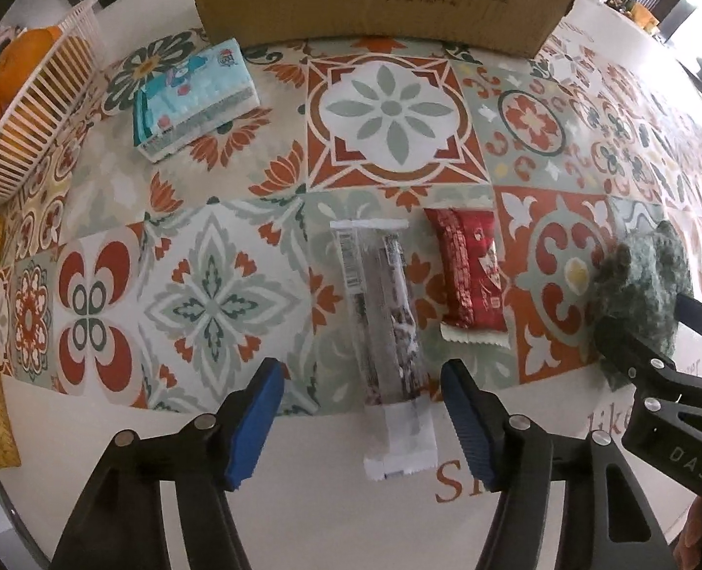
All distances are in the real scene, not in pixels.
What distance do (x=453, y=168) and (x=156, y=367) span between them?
179 millimetres

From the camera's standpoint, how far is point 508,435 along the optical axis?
0.066 m

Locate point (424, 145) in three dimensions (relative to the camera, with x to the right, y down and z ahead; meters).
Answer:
(0.037, -0.072, 0.139)

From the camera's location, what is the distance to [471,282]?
110 millimetres

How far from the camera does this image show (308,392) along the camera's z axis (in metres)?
0.123

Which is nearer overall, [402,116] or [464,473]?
[464,473]

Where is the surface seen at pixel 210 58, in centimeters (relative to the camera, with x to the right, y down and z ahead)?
(-8.0, -12.7, 11.8)

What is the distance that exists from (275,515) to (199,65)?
9.47 inches

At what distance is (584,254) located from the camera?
0.430 ft

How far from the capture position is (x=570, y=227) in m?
0.133

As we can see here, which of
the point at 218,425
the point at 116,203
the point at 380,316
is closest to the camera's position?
the point at 218,425

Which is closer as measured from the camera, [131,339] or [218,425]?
[218,425]

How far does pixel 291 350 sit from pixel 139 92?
17.5 centimetres

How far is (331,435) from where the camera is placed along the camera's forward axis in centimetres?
12.0

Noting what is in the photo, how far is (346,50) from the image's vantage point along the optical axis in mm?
149

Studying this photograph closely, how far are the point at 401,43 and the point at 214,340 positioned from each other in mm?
211

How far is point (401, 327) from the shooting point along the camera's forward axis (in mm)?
111

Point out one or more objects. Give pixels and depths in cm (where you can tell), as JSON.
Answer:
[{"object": "clear-wrapped snack bar", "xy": [385, 336]}, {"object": "red snack packet", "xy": [469, 277], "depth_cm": 11.1}, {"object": "blue tissue pack", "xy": [195, 97], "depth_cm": 11.6}]
